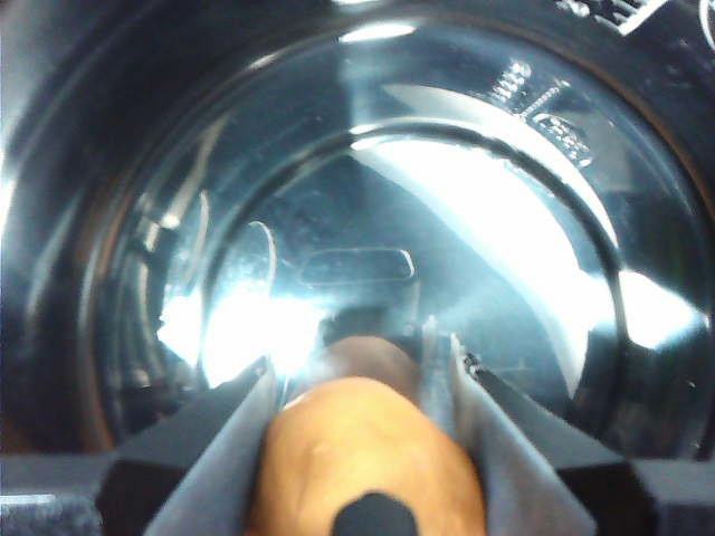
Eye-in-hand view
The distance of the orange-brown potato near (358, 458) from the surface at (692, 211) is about 4.9 inches.
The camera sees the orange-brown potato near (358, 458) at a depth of 3.2 inches.
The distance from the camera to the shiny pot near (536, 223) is 7.1 inches.
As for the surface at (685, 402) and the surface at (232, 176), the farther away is the surface at (232, 176).
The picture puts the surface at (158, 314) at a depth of 6.4 inches.
